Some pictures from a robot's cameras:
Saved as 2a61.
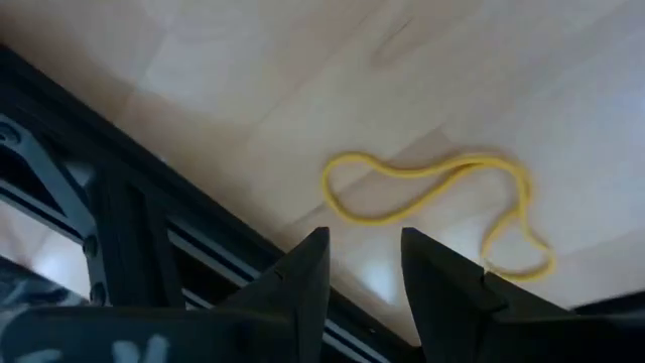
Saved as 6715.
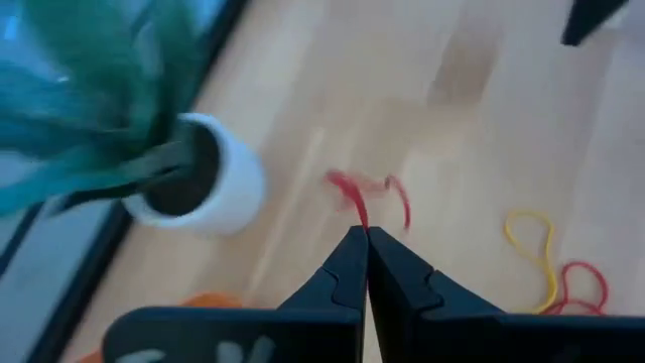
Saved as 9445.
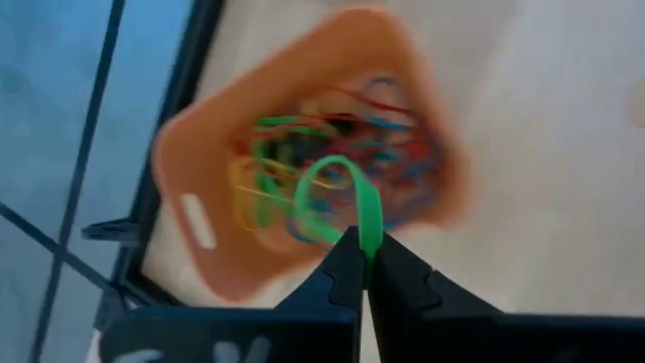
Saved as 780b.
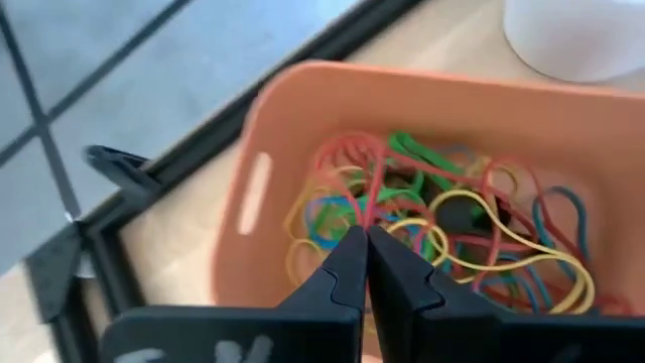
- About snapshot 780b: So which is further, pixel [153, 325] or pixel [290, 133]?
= pixel [290, 133]
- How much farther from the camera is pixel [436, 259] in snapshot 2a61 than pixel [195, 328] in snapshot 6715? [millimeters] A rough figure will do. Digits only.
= 44
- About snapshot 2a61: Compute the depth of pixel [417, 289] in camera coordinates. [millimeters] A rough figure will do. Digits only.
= 88
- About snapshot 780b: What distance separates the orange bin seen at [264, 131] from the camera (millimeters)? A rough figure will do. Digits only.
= 177
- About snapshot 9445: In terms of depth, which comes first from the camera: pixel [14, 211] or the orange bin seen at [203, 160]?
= orange bin seen at [203, 160]
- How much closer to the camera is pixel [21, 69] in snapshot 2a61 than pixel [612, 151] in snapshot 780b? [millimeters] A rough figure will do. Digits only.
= 24
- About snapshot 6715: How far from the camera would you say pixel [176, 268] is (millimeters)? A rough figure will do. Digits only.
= 314
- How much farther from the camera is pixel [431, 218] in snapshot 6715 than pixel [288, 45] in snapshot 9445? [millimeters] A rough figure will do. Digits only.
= 77
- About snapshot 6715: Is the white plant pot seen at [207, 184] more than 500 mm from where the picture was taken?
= No.
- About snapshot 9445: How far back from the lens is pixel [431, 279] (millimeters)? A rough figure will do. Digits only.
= 68
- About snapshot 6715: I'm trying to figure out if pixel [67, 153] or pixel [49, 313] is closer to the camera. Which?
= pixel [67, 153]
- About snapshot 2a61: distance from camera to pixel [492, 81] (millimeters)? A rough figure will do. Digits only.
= 111
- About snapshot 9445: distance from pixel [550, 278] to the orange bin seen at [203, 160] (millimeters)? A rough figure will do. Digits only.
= 288
